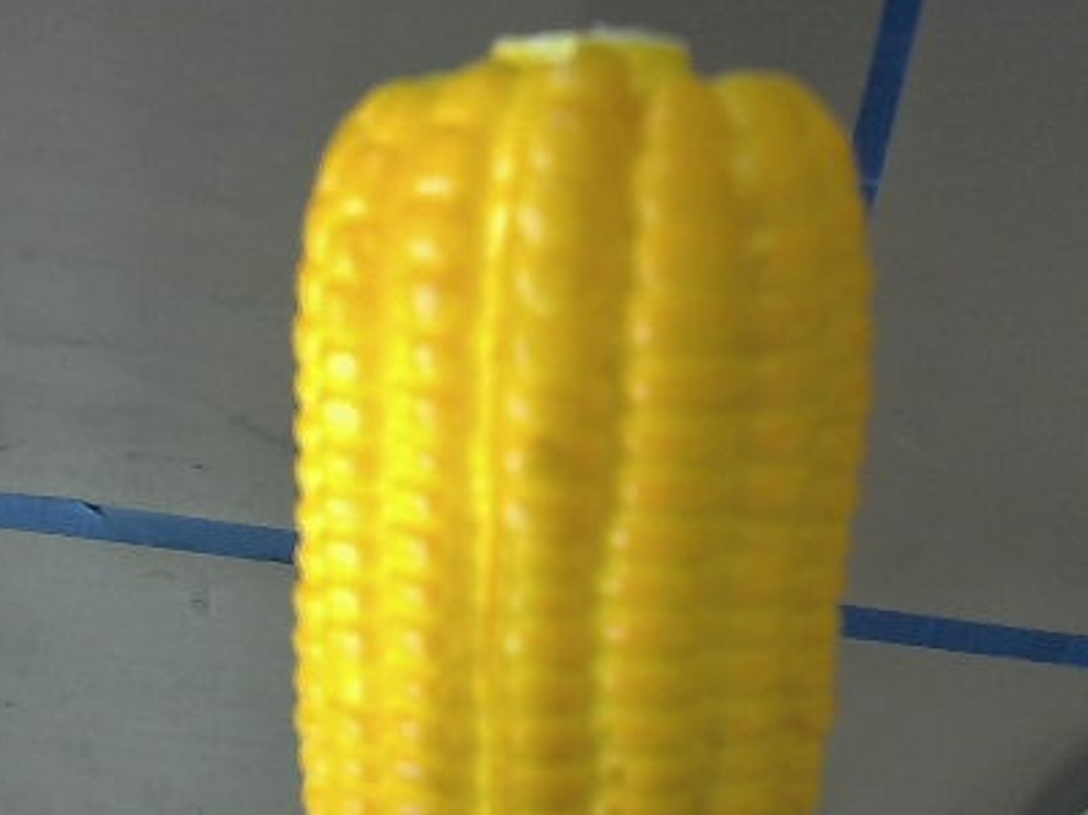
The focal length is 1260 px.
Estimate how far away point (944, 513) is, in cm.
35.9
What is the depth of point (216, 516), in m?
0.35
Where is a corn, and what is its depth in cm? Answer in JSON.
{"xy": [579, 333], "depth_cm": 9.4}
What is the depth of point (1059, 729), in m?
0.38
